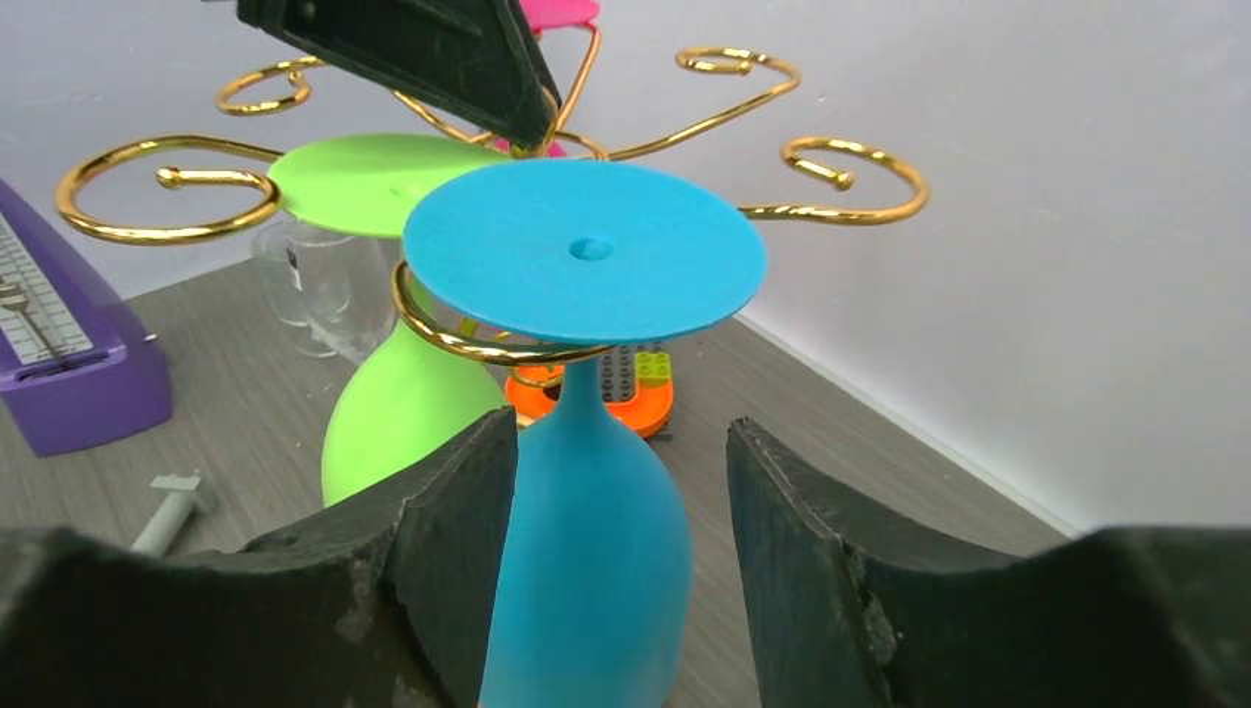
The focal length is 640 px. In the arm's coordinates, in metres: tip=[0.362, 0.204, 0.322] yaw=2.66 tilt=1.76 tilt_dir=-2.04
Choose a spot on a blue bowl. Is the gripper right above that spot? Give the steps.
Blue bowl: at (590, 547)
Going straight down, the gripper lands at: (616, 428)
Gap right in the picture ≈ -0.004 m
Gap up in the picture ≈ -0.007 m
Picture right, in the arm's axes = (cos(yaw), sin(yaw)) = (cos(2.66), sin(2.66)) = (-0.886, 0.463)
Picture up, in the arm's axes = (-sin(yaw), cos(yaw)) = (-0.463, -0.886)
Move = gap right × picture right + gap up × picture up = -0.004 × (-0.886, 0.463) + (-0.007) × (-0.463, -0.886) = (0.007, 0.004) m
Goal = tip + move = (0.362, 0.204) + (0.007, 0.004) = (0.369, 0.208) m
Distance to move = √(0.007² + 0.004²) = 0.008 m
Lined up (within 0.02 m)? 0.008 < 0.02, so yes
